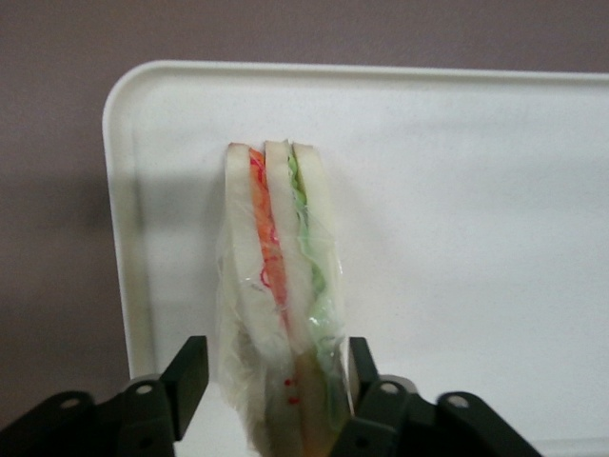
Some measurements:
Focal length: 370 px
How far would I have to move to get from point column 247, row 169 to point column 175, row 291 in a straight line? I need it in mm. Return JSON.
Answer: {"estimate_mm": 93}
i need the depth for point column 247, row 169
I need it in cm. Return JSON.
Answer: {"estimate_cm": 16.9}
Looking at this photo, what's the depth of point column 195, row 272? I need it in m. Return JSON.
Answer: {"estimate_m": 0.214}
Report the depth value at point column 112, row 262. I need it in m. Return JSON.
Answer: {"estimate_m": 0.211}
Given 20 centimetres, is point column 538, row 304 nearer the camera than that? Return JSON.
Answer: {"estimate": false}
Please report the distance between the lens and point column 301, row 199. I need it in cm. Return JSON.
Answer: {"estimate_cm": 16.3}
